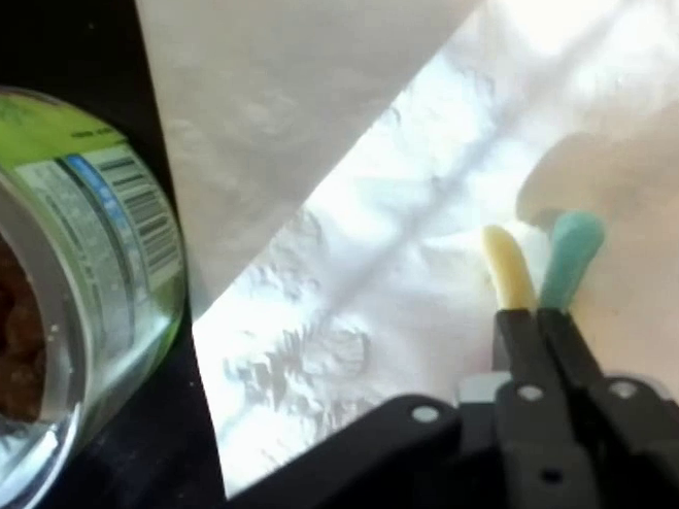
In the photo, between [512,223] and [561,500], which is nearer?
[561,500]

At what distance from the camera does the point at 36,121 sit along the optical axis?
0.157 meters

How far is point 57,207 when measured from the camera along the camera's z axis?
0.136 metres

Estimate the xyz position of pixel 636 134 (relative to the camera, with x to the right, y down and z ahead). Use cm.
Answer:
(6.9, -2.8, 17.1)

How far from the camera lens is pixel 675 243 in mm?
177

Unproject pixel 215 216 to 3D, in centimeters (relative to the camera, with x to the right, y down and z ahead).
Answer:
(-3.0, -0.9, 18.6)

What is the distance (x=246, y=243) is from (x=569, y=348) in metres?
0.083

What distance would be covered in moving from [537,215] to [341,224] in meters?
0.047

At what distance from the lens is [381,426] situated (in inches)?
4.56

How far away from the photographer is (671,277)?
0.588 feet

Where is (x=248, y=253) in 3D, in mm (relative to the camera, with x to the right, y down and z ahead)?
(-22, 0, 188)

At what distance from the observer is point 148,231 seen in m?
0.168

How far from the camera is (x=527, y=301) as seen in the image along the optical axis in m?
0.170

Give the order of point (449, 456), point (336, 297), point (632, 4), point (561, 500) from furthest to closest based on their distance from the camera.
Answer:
1. point (336, 297)
2. point (632, 4)
3. point (449, 456)
4. point (561, 500)

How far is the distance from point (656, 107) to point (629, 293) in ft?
0.148

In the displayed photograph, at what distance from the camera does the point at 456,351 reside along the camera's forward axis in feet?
0.621

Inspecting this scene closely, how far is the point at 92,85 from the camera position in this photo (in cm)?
18.4

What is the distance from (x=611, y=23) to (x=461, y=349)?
0.280 ft

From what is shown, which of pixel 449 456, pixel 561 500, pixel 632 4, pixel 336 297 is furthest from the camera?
pixel 336 297

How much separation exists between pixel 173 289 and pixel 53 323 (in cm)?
4.9

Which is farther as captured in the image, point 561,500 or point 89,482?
point 89,482

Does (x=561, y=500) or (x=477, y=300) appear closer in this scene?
(x=561, y=500)

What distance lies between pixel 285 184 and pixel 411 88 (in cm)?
3.8
